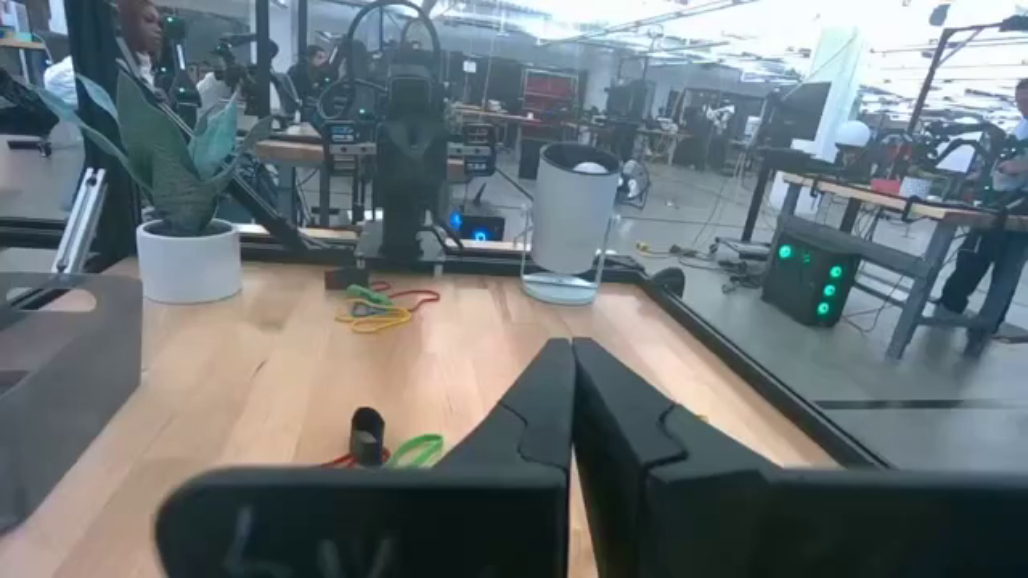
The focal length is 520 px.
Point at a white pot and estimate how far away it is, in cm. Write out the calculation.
Pixel: (190, 265)
Edge pixels: (188, 239), (190, 303)
Size in the image = √((190 - 188)² + (303 - 239)²) = 64 px
Physical size ≈ 7.0 cm
Depth = focal length × physical size / size in the image = 520 × 7.0 / 64 = 56.9 cm
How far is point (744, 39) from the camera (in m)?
4.11
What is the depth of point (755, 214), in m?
4.18
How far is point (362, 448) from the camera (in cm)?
35.0
